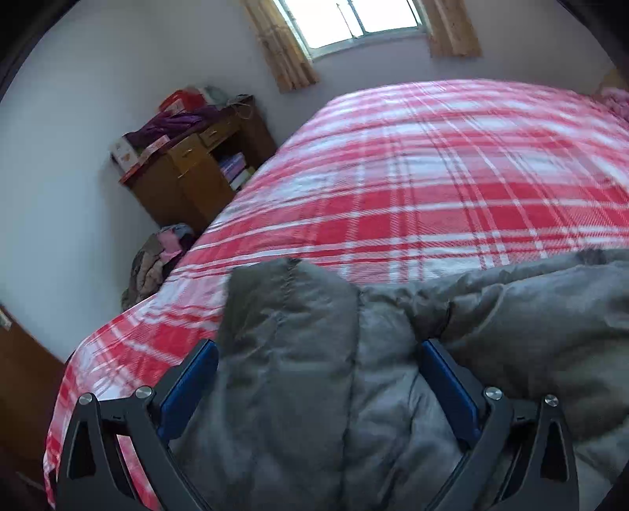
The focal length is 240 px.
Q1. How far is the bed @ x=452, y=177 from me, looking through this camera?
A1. 8.4 inches

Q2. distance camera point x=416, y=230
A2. 7.3 inches

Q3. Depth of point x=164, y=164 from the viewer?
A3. 40.8 inches

